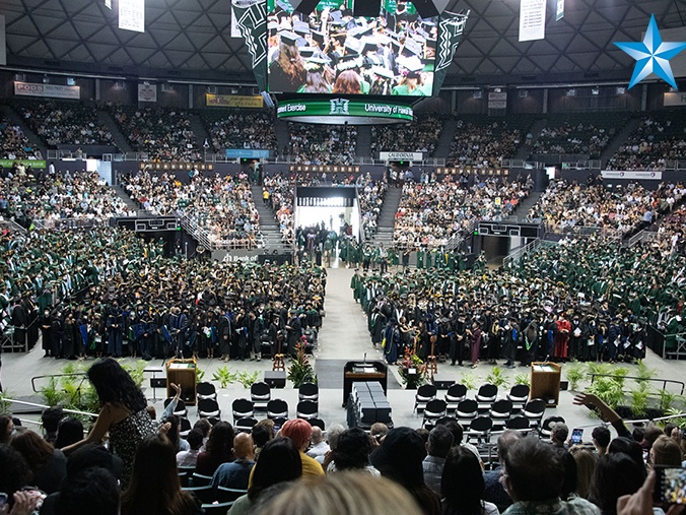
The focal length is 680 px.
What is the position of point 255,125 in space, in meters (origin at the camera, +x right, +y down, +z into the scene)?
(-6.70, -10.07, 51.52)

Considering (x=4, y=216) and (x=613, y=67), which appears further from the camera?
(x=613, y=67)

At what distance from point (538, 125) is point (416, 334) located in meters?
36.4

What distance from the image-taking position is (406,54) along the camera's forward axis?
32170 mm

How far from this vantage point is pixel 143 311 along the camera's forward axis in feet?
62.3

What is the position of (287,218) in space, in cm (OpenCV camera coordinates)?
(-336, -234, 4100)

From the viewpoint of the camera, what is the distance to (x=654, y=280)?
2396 centimetres

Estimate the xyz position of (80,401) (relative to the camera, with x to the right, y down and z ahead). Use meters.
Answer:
(-5.01, 2.75, 12.82)

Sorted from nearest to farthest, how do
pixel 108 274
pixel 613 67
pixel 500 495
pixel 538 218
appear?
pixel 500 495 < pixel 108 274 < pixel 538 218 < pixel 613 67

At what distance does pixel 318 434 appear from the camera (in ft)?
25.4

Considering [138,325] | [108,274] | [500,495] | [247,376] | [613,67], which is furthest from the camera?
[613,67]

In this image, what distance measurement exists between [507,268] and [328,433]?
24381 millimetres

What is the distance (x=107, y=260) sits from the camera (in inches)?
1054

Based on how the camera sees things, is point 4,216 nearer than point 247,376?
No

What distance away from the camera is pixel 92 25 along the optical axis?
4650 cm

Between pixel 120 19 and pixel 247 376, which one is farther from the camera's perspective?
pixel 120 19

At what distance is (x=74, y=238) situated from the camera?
97.4 feet

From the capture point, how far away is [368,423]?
11106mm

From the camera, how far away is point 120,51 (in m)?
48.4

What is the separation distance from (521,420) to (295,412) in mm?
4818

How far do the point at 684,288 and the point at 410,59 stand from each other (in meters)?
16.3

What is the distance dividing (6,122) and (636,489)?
46942mm

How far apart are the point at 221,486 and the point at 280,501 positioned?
390 cm
